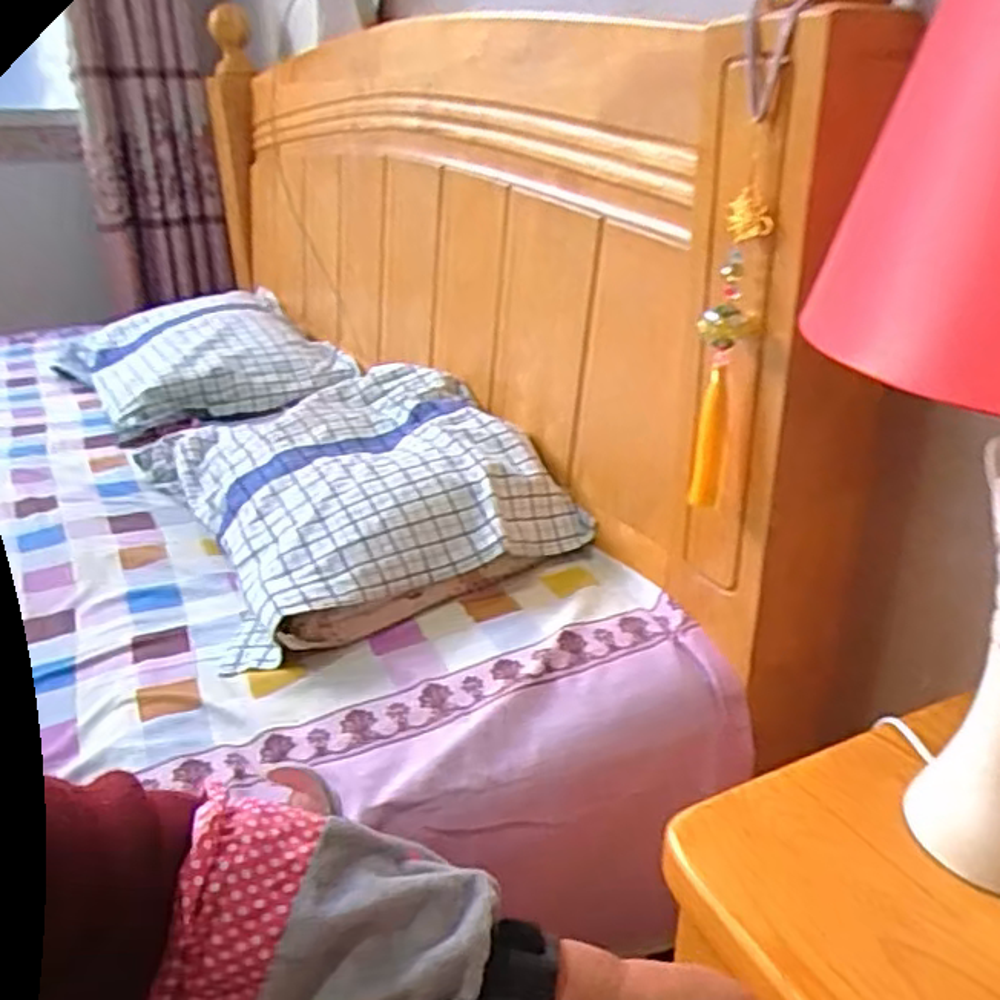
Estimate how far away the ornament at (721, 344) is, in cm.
68.8
